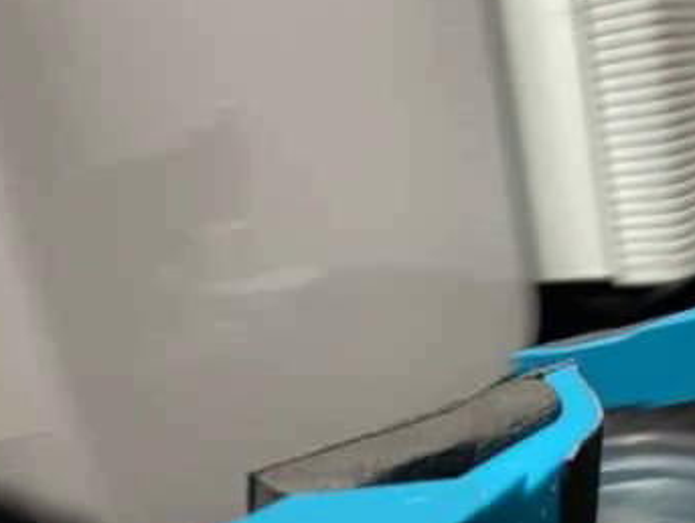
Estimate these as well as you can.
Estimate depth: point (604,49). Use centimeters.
Approx. 49.7 centimeters.
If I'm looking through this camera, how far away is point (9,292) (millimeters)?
Approx. 323 millimeters.
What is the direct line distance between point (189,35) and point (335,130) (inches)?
Approx. 3.3 inches.
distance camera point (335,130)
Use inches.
Approx. 16.0 inches.
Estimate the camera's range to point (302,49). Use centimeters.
Approx. 38.9 centimeters.
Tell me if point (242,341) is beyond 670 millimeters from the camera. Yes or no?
No.
